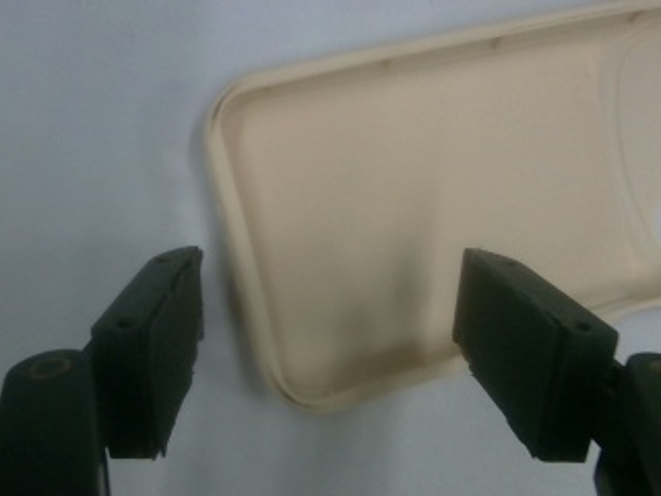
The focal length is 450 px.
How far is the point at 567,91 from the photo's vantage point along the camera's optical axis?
130 mm

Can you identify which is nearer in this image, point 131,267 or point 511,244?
point 131,267

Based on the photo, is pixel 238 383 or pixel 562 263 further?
pixel 562 263

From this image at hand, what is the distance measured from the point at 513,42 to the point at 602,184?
47 millimetres

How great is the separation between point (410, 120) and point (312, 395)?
0.247 feet

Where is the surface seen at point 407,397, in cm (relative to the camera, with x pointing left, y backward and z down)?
(-2.0, -11.9, 3.9)

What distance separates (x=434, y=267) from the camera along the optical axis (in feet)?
0.397

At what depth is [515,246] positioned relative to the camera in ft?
0.416

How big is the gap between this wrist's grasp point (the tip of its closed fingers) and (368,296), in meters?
0.013

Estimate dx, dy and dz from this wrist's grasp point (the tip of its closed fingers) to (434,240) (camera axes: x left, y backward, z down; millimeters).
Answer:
(-29, -8, -8)

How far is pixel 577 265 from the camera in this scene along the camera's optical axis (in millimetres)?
131

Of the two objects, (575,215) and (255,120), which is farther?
(575,215)

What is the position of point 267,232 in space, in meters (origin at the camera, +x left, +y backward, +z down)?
(0.016, -0.111, -0.004)

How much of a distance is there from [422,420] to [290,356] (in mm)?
39

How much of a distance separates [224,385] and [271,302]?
0.077 ft

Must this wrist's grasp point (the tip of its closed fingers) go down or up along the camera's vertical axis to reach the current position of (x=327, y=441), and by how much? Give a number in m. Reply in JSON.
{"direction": "down", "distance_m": 0.043}

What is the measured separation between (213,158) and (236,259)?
25 mm

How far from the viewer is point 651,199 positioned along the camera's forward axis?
13.7 cm

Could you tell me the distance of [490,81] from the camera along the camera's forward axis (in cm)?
12.5

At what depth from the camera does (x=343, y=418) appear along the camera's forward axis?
11.5 cm

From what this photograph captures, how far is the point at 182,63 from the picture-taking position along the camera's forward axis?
10.6cm

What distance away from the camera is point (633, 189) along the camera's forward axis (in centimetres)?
13.6

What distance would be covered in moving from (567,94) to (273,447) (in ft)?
0.405

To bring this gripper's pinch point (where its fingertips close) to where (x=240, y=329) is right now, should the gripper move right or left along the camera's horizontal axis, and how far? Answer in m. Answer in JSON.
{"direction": "left", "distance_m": 0.020}

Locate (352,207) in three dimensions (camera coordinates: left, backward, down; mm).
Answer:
(-5, -116, -10)
